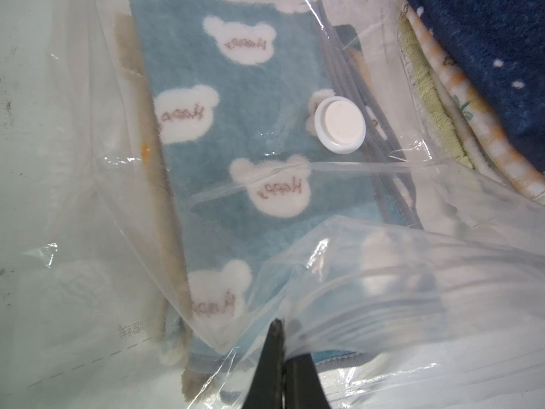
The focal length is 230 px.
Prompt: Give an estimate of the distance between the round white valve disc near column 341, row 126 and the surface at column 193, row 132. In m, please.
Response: About 0.112 m.

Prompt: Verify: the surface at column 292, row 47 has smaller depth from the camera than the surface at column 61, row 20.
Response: Yes

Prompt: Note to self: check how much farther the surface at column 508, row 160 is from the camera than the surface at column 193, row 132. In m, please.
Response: Around 0.068 m, I think.

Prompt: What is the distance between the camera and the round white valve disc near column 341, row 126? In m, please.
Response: 0.175 m or so.

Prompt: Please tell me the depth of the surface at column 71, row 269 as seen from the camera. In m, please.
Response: I'd estimate 0.201 m.

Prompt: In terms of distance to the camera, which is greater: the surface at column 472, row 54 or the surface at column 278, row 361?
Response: The surface at column 472, row 54 is the farther one.

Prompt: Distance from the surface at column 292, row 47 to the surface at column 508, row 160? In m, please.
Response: Somewhere around 0.264 m.

